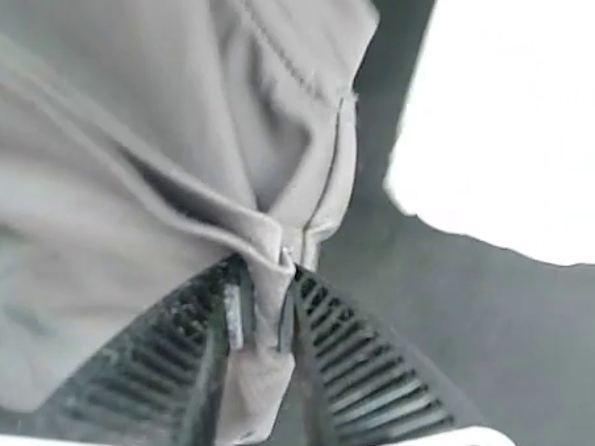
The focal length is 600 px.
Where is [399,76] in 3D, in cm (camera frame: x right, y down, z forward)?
(3.4, -4.9, 19.7)

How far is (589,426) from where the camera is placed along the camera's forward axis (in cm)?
26.1

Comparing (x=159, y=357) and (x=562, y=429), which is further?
(x=562, y=429)

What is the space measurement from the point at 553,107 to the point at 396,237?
7.1 cm

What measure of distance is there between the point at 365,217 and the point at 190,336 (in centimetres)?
12.6

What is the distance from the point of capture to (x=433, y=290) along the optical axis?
23.4 cm

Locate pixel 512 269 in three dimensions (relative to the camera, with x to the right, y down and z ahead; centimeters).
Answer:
(8.2, 1.7, 23.2)

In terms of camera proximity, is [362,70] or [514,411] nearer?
[362,70]

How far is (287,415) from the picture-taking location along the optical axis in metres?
0.25

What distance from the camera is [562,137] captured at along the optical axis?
0.19 m

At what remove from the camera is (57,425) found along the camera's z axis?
0.278 feet

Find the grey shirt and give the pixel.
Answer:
[134,109]

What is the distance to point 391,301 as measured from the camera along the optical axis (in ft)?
0.78

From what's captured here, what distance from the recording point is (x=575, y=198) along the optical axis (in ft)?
0.66

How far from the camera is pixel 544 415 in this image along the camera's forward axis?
0.847 ft

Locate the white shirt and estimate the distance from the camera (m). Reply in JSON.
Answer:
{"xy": [581, 70], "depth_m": 0.184}

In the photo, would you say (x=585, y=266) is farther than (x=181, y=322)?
Yes

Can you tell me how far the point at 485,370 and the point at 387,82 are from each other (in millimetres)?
126
